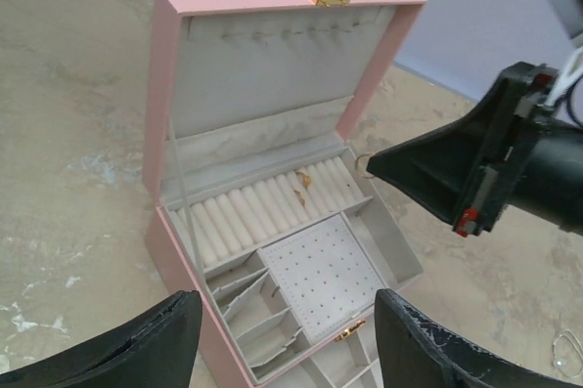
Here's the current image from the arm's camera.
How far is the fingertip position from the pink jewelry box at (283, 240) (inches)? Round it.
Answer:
10 inches.
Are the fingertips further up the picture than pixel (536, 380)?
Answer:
Yes.
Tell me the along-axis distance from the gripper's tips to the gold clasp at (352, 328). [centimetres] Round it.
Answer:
11 centimetres.
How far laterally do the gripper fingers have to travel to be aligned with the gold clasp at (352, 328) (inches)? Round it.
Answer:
2 inches right.
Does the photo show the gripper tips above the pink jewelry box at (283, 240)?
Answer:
No.
